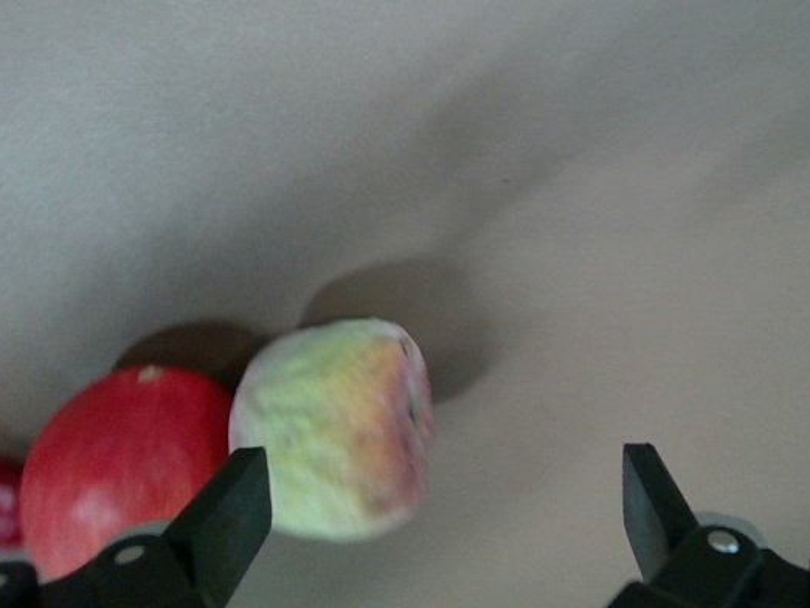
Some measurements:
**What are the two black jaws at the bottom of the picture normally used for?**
They are used to grip and pick up objects.

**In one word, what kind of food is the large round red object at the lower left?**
Fruit

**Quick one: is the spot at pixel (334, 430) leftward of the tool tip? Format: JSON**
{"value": true}

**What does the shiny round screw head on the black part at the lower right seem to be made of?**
Silvery metal

